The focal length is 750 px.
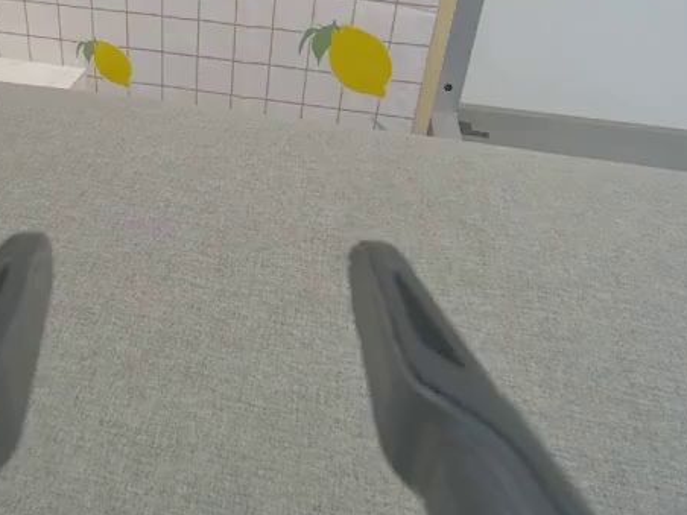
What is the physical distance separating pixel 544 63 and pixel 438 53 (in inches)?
10.63

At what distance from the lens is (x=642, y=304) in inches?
14.76

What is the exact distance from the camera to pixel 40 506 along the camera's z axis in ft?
0.781

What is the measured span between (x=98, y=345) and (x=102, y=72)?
0.794 metres

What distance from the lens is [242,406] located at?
0.930 ft

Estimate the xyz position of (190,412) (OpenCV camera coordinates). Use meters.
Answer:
(-0.056, 0.057, 0.277)

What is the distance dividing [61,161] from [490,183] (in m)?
0.242

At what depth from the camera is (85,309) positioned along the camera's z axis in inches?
12.10

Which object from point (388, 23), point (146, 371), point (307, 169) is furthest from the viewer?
point (388, 23)

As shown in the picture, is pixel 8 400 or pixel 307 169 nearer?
pixel 8 400

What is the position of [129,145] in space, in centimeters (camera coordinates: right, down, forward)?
(-12.3, -6.5, 42.4)

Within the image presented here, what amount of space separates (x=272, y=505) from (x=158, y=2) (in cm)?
81.7

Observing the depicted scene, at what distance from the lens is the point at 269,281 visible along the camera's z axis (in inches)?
13.39

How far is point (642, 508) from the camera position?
28.3 cm

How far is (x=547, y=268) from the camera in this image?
0.384 metres

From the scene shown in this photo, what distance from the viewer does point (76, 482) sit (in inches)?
9.72

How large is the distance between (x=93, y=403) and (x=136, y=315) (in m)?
0.049

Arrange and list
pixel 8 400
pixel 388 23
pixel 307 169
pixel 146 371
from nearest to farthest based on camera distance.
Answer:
pixel 8 400
pixel 146 371
pixel 307 169
pixel 388 23

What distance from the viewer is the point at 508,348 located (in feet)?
1.090

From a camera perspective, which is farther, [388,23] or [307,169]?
[388,23]

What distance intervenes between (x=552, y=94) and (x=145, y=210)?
0.945 metres

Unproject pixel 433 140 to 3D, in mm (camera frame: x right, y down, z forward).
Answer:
(55, -73, 482)

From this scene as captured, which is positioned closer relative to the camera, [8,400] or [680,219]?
[8,400]
